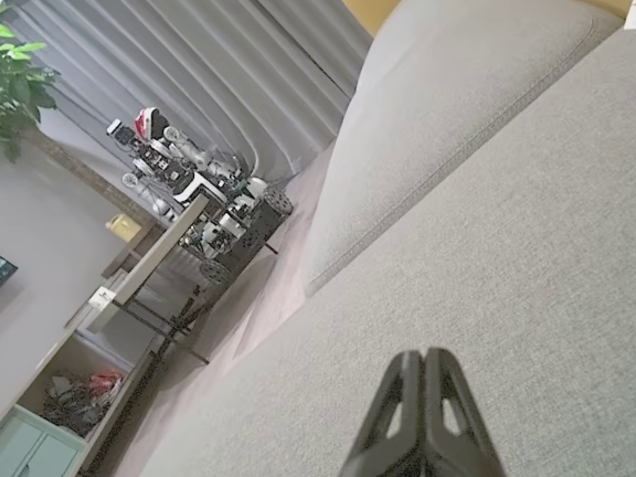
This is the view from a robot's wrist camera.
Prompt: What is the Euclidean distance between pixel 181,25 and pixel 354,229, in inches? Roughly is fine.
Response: 144 inches

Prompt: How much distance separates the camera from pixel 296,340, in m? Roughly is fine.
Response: I'd say 0.50 metres.

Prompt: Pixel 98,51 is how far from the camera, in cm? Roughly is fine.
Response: Roughly 422 centimetres.

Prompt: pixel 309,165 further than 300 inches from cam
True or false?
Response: false

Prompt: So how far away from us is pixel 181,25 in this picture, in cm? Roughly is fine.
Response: 403 centimetres.

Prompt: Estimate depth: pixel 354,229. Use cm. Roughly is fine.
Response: Close to 76 centimetres.

